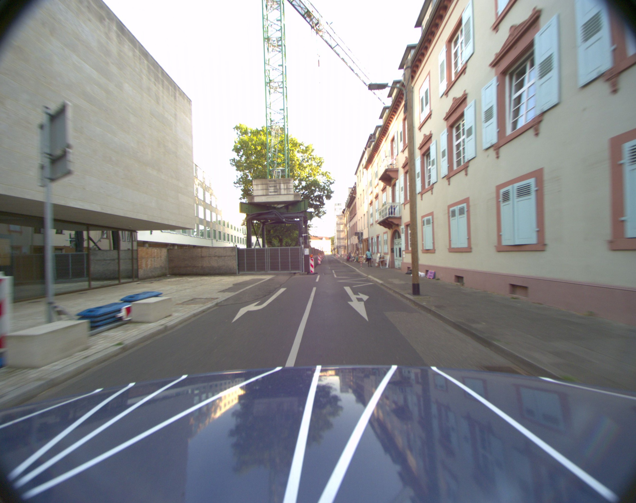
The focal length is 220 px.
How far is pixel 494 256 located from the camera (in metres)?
6.83

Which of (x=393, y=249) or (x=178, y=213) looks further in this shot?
(x=393, y=249)

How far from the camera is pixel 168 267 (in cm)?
1616

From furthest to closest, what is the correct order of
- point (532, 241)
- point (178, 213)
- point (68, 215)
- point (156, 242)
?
point (156, 242) → point (178, 213) → point (68, 215) → point (532, 241)

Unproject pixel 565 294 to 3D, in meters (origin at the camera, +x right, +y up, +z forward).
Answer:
(5.26, -0.87, 4.77)

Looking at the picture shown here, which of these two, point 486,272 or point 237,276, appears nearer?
point 486,272

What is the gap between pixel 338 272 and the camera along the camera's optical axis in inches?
712

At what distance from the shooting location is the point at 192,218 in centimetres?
1277

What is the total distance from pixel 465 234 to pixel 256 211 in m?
18.2

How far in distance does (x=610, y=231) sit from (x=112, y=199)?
13.4 m

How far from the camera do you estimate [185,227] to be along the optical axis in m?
12.2

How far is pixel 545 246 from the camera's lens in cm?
525

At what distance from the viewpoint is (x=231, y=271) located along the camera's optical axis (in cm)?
1625

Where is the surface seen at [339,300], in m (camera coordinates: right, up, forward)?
(0.71, -1.64, 7.89)

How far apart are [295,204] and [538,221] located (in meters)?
18.6

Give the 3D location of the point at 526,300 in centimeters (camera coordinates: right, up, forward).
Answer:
(546, -121, 588)

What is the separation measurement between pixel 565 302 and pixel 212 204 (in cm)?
4717

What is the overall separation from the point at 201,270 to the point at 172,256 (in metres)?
2.32

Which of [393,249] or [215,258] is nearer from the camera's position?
[215,258]

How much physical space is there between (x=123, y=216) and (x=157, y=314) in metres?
5.58

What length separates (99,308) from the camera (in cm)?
708

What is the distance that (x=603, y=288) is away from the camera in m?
4.14

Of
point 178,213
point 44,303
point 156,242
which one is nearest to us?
point 44,303
